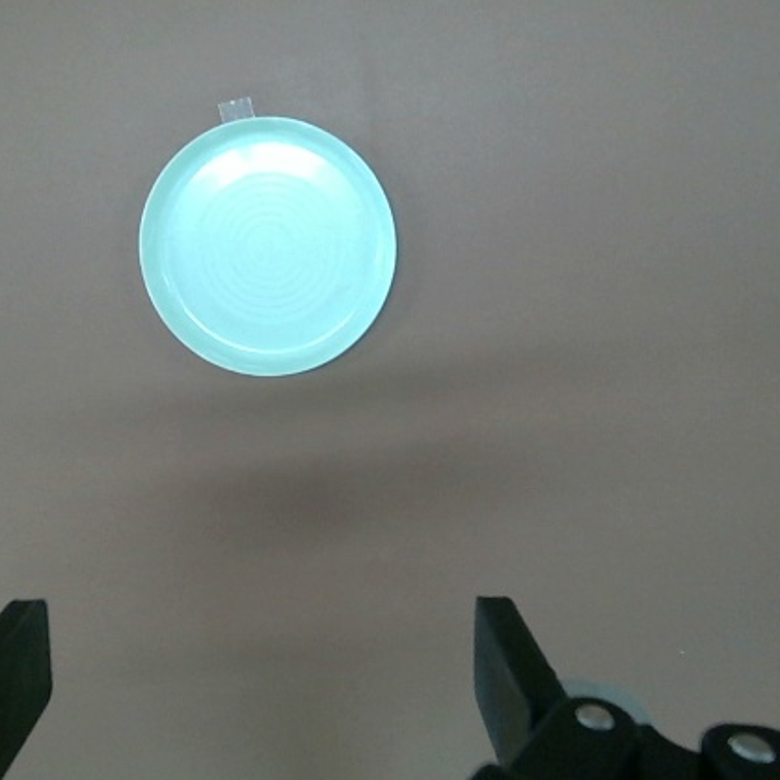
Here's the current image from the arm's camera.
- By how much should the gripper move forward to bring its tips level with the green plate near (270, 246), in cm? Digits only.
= 37.7
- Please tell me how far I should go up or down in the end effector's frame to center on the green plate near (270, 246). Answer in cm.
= up: 9.9
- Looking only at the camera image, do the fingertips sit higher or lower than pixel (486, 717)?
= higher
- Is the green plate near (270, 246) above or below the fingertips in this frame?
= above
